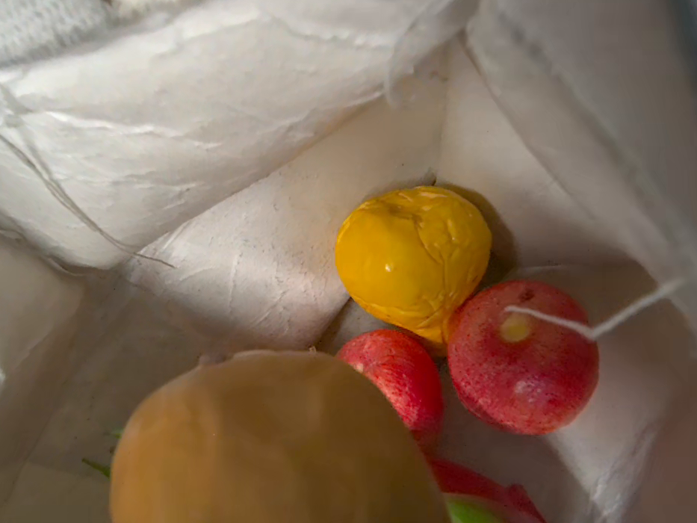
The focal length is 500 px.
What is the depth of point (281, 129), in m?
0.120
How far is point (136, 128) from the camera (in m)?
0.117
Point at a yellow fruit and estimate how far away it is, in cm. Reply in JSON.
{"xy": [411, 254], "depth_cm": 21.8}
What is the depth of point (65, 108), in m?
0.104
